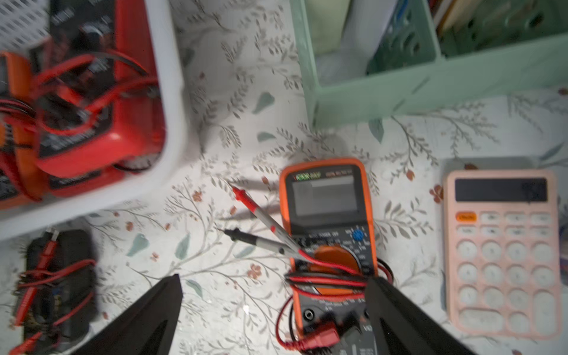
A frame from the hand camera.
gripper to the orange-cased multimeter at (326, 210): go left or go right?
right
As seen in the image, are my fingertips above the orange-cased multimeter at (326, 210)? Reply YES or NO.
NO
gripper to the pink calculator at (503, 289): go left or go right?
right
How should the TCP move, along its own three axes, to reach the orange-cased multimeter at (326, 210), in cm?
4.7 right, 2.5 down and 9.4 forward
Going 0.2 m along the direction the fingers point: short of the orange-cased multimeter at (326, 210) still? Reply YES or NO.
NO
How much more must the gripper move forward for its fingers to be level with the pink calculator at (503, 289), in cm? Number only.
6.3
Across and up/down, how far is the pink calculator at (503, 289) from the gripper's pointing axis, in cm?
21.5 right and 8.7 down
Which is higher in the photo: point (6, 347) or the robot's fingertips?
the robot's fingertips
